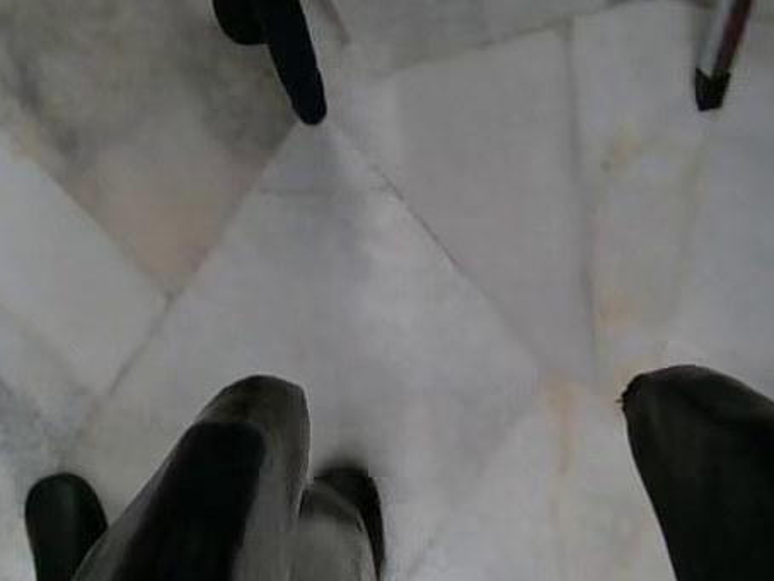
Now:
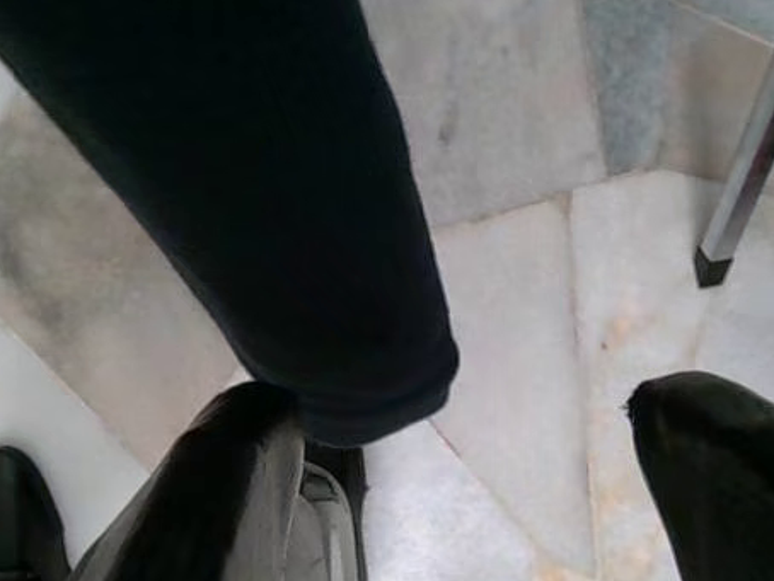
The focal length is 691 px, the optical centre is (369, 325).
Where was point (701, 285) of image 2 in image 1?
[701, 107]
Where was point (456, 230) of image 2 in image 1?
[460, 56]
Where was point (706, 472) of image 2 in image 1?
on the gripper
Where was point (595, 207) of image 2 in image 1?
[597, 34]
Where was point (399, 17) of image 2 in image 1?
out of view
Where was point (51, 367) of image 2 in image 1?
[68, 191]
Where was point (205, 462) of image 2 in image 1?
on the gripper
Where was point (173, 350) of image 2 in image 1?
[186, 173]
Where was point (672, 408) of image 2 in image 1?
on the gripper
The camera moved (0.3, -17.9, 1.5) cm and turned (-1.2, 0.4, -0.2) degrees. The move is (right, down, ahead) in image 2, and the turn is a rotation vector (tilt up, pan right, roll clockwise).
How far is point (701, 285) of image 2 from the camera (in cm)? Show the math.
Same point in image 1: (701, 107)
Lens distortion: small
With the camera's turn undone = (701, 107) rotated by (1.2, -0.4, 0.2) degrees = (698, 93)
Shift in y = 93 - 285 = -192 px
Pixels from centre = 93 - 325 = -232 px
Depth = (focal length * move down - pixels from centre * move ahead) / shift = (691 * (-17.9) - (-232) * 1.5) / (-192) = (-12368.9 - (-348)) / (-192) = -12020.9 / (-192) = 62.6 cm
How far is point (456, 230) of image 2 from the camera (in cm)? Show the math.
Same point in image 1: (460, 56)
Lens distortion: small
With the camera's turn undone = (460, 56) rotated by (1.2, -0.4, 0.2) degrees = (457, 40)
Shift in y = 40 - 230 = -190 px
Pixels from centre = 40 - 325 = -285 px
Depth = (focal length * move down - pixels from centre * move ahead) / shift = (691 * (-17.9) - (-285) * 1.5) / (-190) = (-12368.9 - (-427.5)) / (-190) = -11941.4 / (-190) = 62.8 cm
